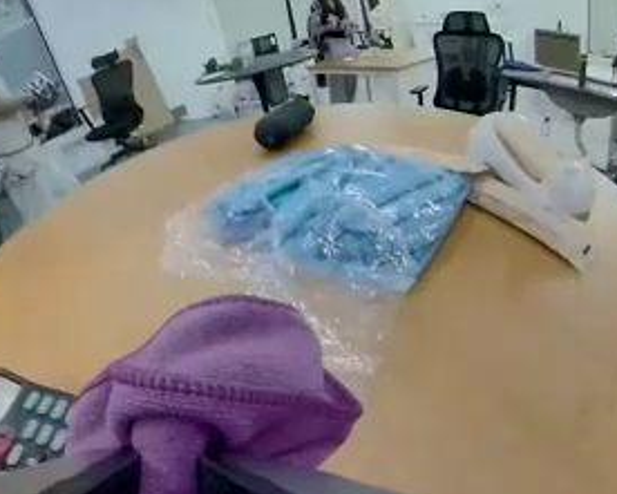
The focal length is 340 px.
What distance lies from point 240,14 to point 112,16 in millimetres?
1852

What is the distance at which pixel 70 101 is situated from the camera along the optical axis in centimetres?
312.7

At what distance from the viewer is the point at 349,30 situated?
3291 mm

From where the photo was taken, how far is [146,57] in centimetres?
364.5

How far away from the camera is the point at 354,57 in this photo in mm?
3230

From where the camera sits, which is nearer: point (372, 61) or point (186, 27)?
point (372, 61)

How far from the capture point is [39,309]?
0.296 metres

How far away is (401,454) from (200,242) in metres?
0.274

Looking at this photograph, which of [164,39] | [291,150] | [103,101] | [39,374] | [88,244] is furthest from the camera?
[164,39]

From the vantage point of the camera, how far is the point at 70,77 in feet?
10.016

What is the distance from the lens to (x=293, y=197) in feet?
1.104

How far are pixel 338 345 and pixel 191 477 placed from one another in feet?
0.560

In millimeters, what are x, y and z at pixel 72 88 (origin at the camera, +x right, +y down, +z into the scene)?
(-2540, -1974, 3098)

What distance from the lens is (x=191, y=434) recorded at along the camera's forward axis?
0.278ft

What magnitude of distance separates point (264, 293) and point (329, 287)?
0.178 ft

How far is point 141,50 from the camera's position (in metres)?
3.572

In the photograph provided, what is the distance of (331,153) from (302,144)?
180 mm

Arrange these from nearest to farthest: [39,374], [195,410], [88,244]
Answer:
[195,410] → [39,374] → [88,244]

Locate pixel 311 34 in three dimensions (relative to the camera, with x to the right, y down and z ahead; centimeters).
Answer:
(15.7, -211.8, 328.1)

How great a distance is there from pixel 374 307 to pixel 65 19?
4.513 meters

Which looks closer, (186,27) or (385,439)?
(385,439)

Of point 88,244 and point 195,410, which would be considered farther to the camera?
point 88,244

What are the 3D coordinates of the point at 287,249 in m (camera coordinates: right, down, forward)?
(-0.019, 0.002, 0.311)
